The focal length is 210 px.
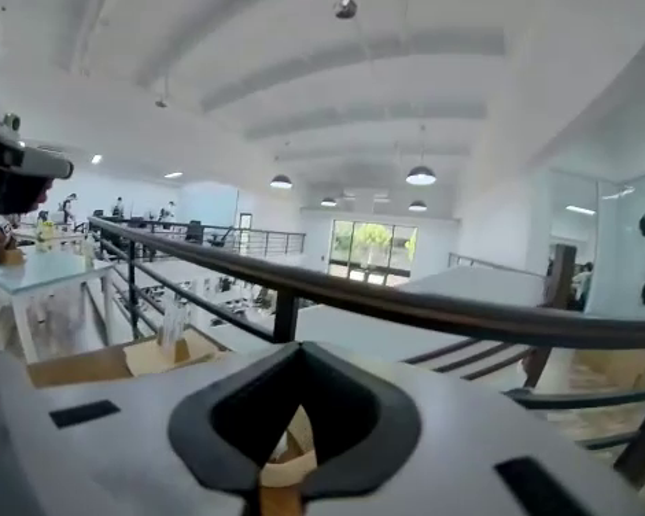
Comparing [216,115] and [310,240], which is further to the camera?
[310,240]

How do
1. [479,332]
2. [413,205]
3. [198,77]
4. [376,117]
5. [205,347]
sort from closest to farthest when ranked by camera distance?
[479,332] → [205,347] → [198,77] → [376,117] → [413,205]

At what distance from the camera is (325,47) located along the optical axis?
6.517 feet

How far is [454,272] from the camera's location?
1.545 m

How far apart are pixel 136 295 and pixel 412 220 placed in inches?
246.87

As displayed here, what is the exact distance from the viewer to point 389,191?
5.931 m

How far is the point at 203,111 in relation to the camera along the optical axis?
3323 mm

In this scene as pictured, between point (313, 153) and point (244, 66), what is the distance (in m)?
3.096

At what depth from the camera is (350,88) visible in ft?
9.165

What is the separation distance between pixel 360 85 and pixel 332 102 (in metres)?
0.690

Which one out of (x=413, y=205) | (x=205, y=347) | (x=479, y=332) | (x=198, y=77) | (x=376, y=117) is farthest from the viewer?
(x=413, y=205)

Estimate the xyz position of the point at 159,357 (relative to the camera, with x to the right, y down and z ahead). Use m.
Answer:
(-0.416, 0.274, 0.433)

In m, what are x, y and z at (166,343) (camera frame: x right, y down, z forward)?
(-0.398, 0.235, 0.445)

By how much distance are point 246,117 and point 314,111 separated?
158.2cm

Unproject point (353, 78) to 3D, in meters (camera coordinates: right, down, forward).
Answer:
(0.537, -2.770, 2.541)

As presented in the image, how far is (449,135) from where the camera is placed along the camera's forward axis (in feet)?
11.683

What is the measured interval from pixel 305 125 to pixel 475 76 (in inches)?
129.32

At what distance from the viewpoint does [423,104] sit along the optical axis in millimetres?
2919

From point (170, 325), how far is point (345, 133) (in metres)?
5.015

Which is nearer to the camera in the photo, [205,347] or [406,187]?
[205,347]

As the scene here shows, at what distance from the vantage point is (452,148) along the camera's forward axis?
4.014 m

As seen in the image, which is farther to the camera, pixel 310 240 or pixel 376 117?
pixel 310 240

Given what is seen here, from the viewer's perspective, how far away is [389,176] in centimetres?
553.2
